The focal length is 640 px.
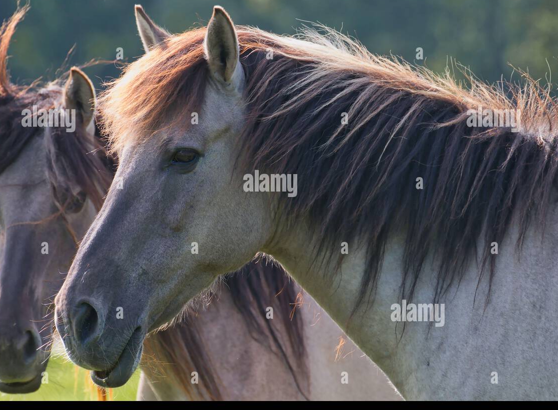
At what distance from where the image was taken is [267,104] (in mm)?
2686

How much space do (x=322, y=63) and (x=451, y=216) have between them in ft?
2.87

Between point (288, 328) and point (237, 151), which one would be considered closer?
point (237, 151)

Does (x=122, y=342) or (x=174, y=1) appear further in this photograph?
(x=174, y=1)

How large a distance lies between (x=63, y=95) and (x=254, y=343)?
194cm

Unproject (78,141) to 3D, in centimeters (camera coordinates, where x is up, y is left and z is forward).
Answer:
(38, 120, 384)

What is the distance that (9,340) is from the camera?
3610 millimetres

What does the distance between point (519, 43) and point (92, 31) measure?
97.5ft

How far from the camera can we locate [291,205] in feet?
8.87

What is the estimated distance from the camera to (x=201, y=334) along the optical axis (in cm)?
387

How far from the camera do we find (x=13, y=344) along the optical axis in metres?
3.62

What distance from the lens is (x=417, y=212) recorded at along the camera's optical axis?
8.67 ft

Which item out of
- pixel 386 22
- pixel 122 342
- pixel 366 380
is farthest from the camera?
pixel 386 22

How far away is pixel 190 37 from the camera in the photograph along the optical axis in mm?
2837

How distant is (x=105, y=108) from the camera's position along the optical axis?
9.82 ft

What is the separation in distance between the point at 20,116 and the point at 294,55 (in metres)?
2.14

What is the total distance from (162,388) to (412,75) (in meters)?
2.36

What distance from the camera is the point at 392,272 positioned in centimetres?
265

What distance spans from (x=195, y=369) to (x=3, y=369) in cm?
109

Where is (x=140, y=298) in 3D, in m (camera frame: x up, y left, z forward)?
(-0.37, 0.55, 2.53)

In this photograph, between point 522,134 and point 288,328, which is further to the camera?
point 288,328

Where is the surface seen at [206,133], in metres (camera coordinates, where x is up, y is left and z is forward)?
(0.29, 0.29, 2.59)

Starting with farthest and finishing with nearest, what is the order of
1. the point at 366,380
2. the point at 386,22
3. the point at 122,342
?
the point at 386,22
the point at 366,380
the point at 122,342
